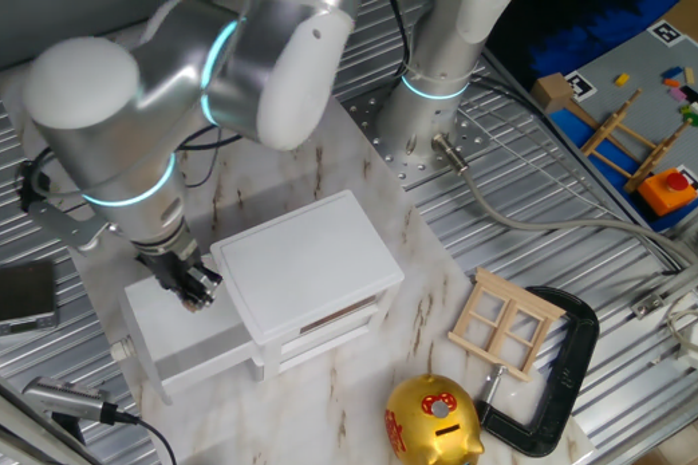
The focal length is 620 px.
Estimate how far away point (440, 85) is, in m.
1.050
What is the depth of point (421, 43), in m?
1.006
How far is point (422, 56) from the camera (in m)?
1.018
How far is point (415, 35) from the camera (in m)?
1.015
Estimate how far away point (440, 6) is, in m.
0.931
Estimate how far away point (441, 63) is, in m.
1.008
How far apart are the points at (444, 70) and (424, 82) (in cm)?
4.5
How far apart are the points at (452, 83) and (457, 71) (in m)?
0.029
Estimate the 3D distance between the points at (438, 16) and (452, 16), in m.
0.029
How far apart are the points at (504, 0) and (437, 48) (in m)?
0.119
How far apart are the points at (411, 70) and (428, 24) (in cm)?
9.5
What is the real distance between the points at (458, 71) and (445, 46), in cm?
6.5
